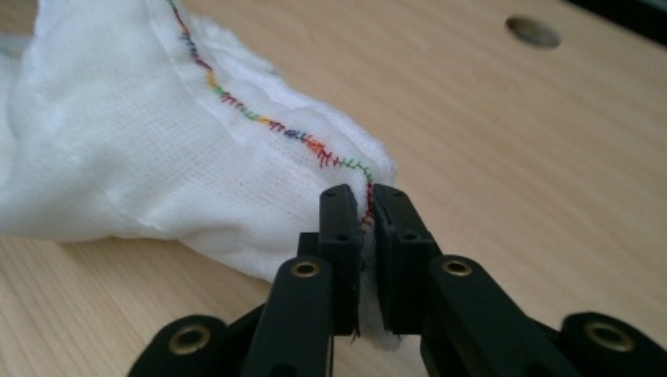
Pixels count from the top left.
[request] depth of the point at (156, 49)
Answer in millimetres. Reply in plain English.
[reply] Depth: 109 millimeters.
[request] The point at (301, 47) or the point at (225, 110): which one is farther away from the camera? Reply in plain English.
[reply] The point at (301, 47), it's more distant.
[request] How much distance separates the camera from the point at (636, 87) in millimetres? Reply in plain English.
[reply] 274 millimeters from the camera.
